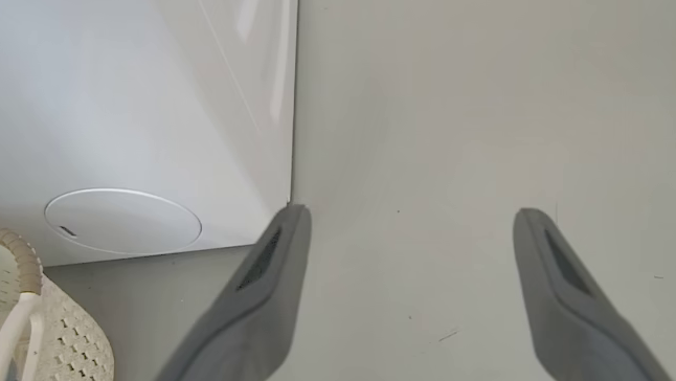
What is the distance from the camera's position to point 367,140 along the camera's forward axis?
48.9cm

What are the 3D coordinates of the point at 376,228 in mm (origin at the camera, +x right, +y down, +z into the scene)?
(33, 32, 441)

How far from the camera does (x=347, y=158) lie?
1.579 feet

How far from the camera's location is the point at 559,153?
0.445 metres

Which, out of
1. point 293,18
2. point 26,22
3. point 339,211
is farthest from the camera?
point 293,18

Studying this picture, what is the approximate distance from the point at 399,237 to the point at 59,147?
25.3 cm

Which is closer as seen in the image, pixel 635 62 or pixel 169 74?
pixel 169 74

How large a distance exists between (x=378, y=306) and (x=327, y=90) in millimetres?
231

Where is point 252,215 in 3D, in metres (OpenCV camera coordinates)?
(-0.062, 0.018, 0.395)

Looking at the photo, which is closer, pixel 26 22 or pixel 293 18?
pixel 26 22

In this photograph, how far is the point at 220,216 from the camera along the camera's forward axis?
396 mm

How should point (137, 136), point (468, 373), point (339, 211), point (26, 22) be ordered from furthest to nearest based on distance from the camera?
point (339, 211)
point (468, 373)
point (137, 136)
point (26, 22)

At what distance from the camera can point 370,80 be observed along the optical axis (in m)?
0.526

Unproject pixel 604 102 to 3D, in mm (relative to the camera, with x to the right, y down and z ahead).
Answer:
(256, -84, 463)

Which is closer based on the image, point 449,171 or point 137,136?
point 137,136

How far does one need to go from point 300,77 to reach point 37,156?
0.906ft

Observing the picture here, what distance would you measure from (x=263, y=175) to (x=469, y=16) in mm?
324

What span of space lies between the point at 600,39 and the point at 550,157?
0.550 feet

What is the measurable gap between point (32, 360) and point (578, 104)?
1.520 ft

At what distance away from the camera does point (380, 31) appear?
1.834 feet

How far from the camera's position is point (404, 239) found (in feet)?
1.416

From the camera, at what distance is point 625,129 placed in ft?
1.457

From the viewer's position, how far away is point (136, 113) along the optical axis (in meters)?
0.291
